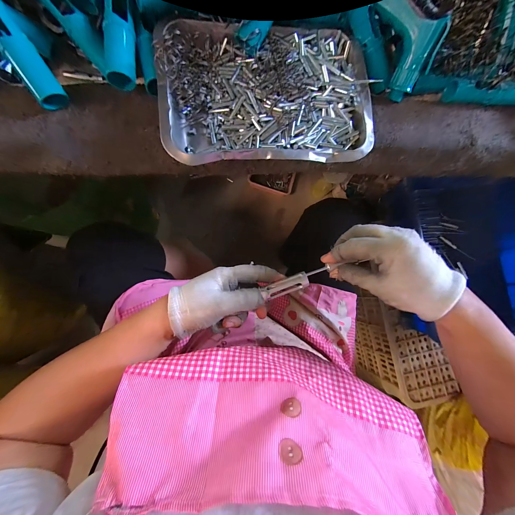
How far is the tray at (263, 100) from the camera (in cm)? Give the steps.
Edges: (156, 88), (370, 88)
Physical size ≈ 26.3 cm
Size in the image = 370 − 156 = 214 px
Focal length ≈ 230 px
Distance = focal length × physical size ÷ size in the image = 230 × 26.3 ÷ 214 = 28.3 cm
